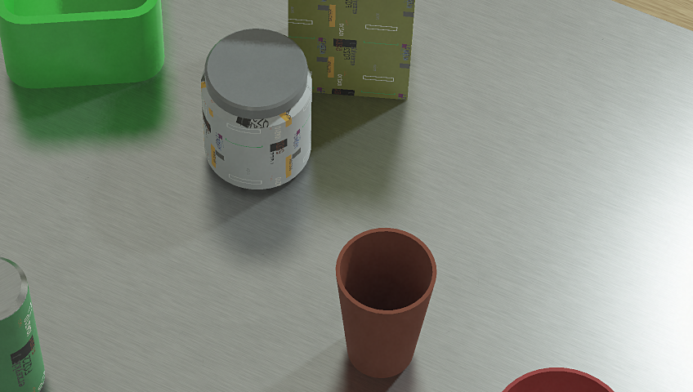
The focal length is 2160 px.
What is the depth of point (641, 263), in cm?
166.5
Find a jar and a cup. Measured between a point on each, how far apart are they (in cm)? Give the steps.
Jar: pixel (257, 109), depth: about 160.5 cm
Cup: pixel (384, 284), depth: about 159.2 cm
Difference across the image: about 16.1 cm
Depth difference = 160.5 - 159.2 = 1.3 cm
Distance = sqrt(difference across the image^2 + depth difference^2) = sqrt(16.1^2 + 1.3^2) = 16.2 cm
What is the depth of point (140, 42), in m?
1.708
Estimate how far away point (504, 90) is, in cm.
175.3
